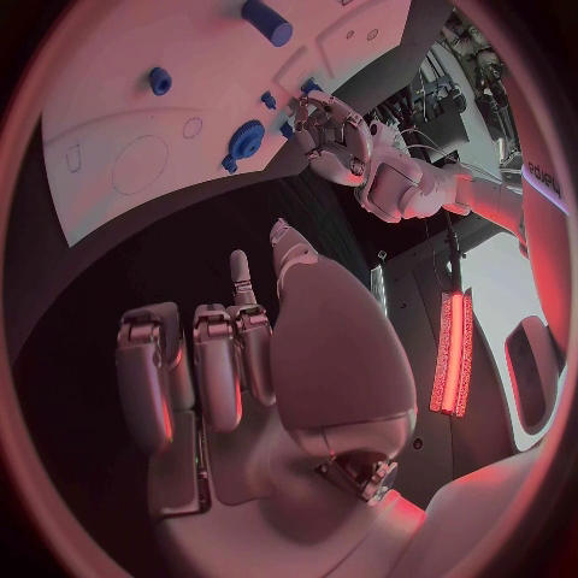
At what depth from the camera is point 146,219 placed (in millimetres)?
184

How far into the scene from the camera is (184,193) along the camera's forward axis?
21.8 centimetres

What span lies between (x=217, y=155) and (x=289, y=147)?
0.822 ft

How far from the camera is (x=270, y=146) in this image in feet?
0.949

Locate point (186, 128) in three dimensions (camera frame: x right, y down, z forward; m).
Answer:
(-0.102, -0.133, 0.118)

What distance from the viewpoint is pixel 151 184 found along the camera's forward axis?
0.138 m

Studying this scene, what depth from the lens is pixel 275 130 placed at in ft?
0.810

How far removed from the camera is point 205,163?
192 millimetres

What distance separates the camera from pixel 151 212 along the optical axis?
7.18 inches

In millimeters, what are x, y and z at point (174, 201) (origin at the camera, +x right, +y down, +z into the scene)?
(-178, -112, 211)

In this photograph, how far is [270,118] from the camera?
206mm

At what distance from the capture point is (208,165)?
203 mm

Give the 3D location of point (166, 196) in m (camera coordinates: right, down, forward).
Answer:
(-0.174, -0.108, 0.188)
